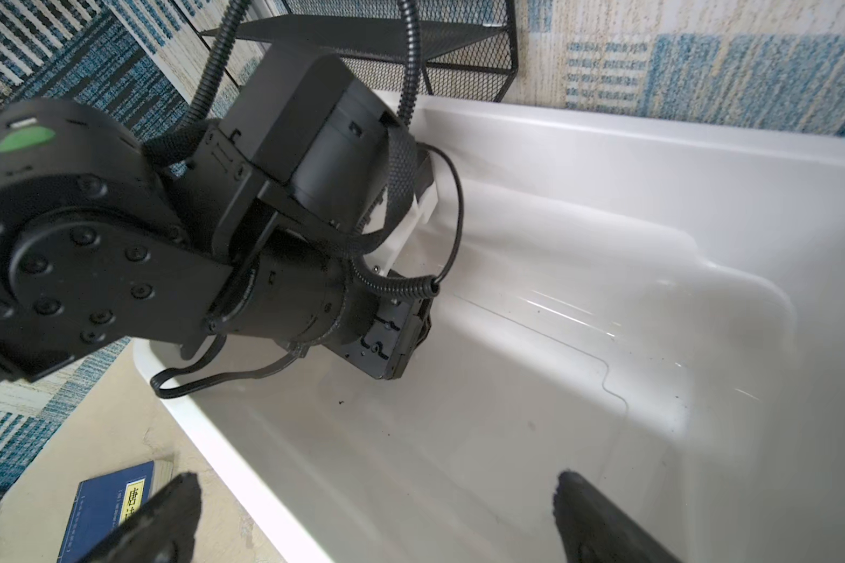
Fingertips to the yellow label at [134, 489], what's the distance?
403 mm

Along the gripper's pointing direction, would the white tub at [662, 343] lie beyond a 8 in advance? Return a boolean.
false

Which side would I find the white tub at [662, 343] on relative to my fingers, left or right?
right

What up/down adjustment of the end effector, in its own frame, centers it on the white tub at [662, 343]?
65 mm down

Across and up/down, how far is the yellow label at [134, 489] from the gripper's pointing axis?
249 mm to the left, 253 mm down

